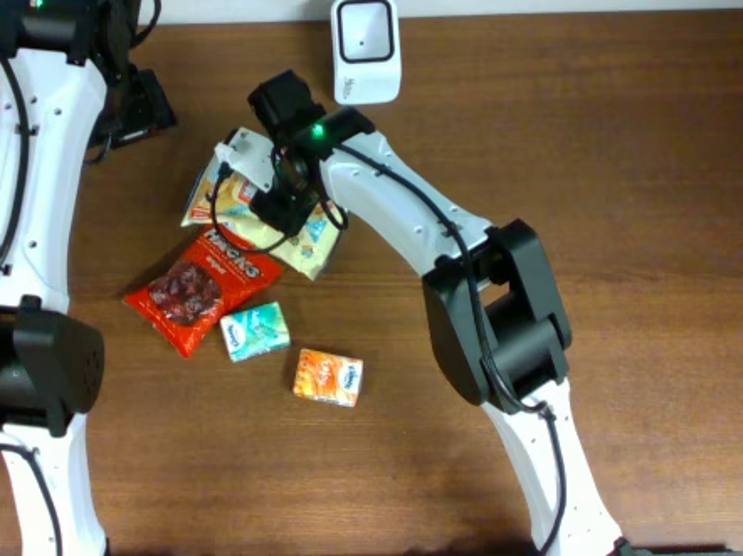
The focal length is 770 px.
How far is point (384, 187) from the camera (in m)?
0.643
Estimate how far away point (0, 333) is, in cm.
55.0
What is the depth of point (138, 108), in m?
0.724
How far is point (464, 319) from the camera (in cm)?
55.9
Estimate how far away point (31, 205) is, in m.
0.507
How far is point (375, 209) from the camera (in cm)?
65.2
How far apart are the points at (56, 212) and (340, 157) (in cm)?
26.4
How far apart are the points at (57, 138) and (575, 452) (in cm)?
47.5
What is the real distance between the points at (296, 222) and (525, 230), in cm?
35.2
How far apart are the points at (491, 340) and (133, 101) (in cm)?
39.5
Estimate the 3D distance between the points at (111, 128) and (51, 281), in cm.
23.4
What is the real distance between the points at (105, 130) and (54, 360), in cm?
27.1
